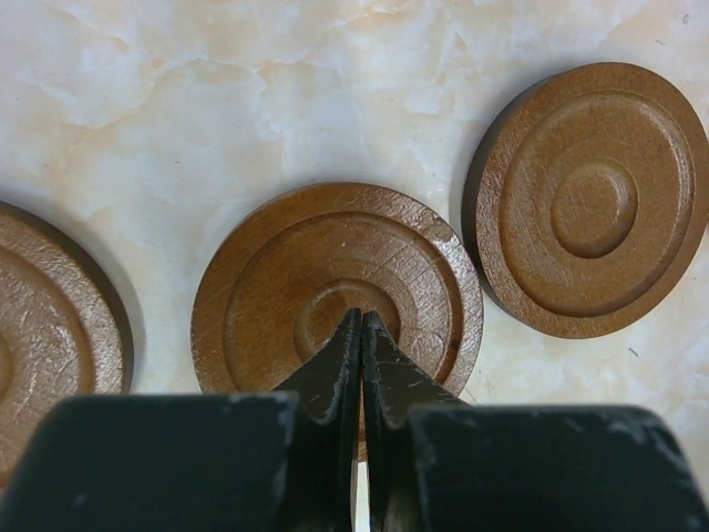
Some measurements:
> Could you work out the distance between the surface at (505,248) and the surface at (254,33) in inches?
4.7
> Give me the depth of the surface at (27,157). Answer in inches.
5.4
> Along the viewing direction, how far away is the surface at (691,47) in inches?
7.0
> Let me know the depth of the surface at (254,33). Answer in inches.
5.7
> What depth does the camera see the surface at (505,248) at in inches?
6.6
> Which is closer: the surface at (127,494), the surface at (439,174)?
surface at (127,494)
